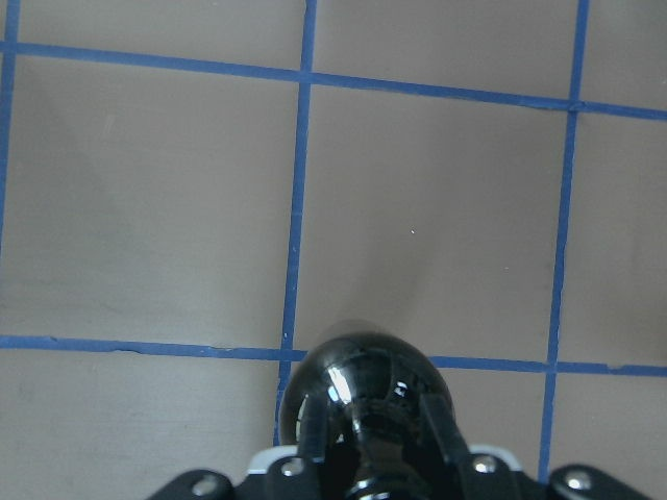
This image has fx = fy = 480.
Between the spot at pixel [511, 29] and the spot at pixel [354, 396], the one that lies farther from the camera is the spot at pixel [511, 29].
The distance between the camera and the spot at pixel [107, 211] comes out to four hundred millimetres.
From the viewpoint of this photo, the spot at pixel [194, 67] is four hundred six millimetres away.
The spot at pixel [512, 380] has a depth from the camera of four hundred thirty-seven millimetres.
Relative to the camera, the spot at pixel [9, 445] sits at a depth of three hundred ninety-five millimetres.
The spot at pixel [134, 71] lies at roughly four hundred one millimetres from the camera.
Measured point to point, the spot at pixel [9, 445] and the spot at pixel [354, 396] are three hundred seventy millimetres apart.
